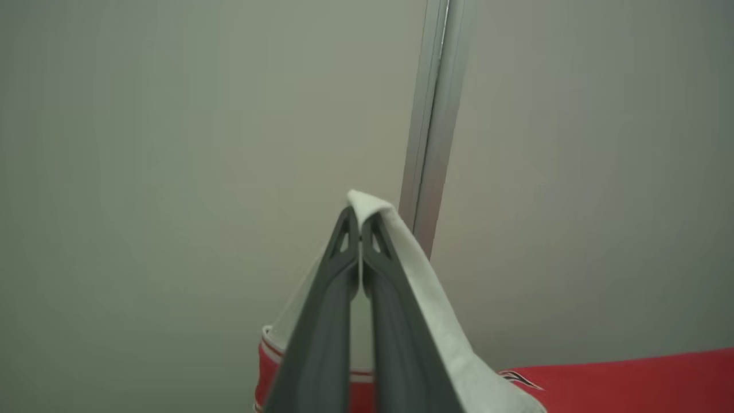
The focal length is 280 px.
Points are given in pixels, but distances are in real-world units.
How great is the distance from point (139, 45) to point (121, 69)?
43 millimetres

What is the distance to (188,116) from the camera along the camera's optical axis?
1.308 feet

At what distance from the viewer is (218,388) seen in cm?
51.6

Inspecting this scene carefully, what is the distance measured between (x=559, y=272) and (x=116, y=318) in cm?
80.4

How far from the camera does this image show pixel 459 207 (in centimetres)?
46.8

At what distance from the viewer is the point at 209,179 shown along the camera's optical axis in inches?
16.64

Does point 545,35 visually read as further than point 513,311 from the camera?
No

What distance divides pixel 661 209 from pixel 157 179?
0.877m

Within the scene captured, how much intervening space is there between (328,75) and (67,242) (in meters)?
0.500

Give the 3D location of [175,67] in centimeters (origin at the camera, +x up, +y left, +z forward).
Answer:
(17.8, 26.9, 38.3)

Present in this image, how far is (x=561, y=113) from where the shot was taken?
0.444 meters

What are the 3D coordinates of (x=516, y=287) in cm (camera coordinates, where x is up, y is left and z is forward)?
(-17.4, -28.1, 51.6)

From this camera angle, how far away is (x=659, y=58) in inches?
17.11

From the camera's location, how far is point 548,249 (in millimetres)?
501

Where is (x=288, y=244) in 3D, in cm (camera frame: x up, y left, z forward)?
(-8.1, 12.9, 45.7)

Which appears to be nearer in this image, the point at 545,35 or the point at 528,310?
the point at 545,35

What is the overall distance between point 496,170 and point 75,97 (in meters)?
0.645

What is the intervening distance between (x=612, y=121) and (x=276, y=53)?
1.791ft

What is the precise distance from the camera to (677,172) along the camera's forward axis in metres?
0.485

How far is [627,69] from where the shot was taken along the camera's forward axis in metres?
0.435

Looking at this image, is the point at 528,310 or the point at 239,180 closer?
the point at 239,180
